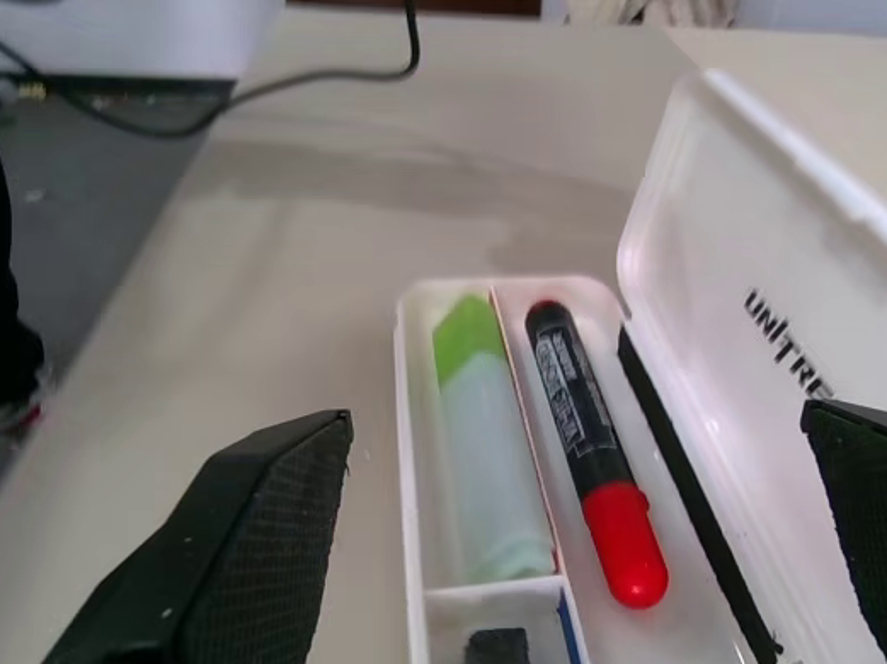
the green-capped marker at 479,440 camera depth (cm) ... 21
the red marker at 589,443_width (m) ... 0.02
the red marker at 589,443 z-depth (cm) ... 21
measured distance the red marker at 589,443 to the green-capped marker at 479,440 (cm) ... 3
